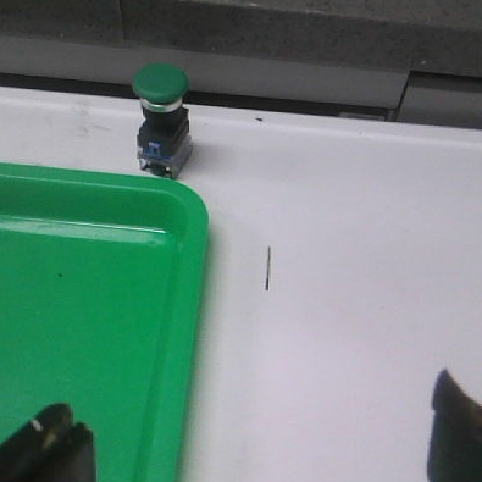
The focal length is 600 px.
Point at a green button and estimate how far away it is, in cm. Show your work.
Location: (160, 82)
Opposite edges: (133, 84), (188, 84)
Size in pixels = 188 - 133 = 55 px
Physical size ~ 3.6 cm
Distance from the camera = focal length * physical size / size in pixels = 600 * 3.6 / 55 = 39.3 cm
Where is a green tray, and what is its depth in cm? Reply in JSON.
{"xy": [22, 289], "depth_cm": 38.6}
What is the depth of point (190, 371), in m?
0.333
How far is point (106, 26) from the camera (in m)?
0.446
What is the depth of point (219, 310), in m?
0.390
